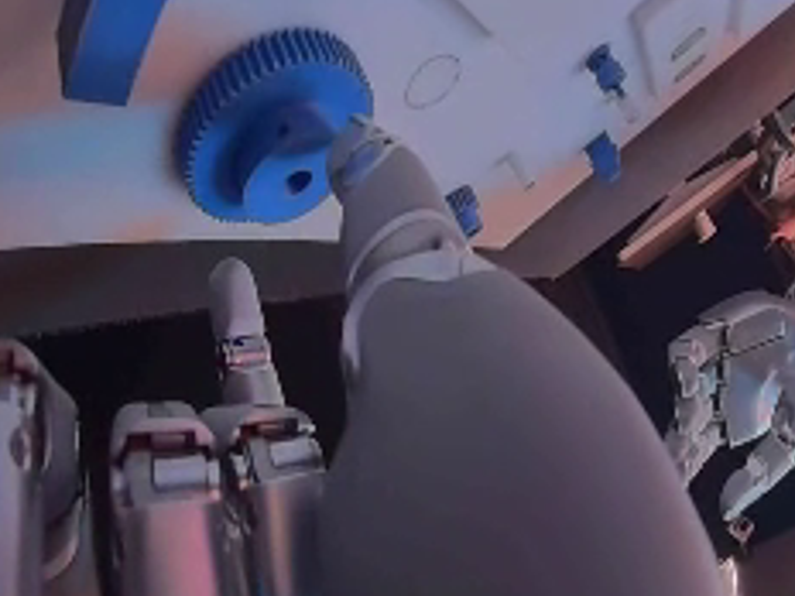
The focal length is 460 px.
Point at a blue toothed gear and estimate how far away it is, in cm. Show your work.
Position in the image: (255, 135)
Edges: (222, 216), (319, 31)
Apparent span = sqrt((319 - 222)^2 + (216 - 31)^2) = 209 px
Real span: about 5.3 cm
Depth = focal length * real span / apparent span = 460 * 5.3 / 209 = 11.7 cm
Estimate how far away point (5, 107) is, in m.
0.084
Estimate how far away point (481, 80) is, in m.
0.171
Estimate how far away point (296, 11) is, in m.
0.106
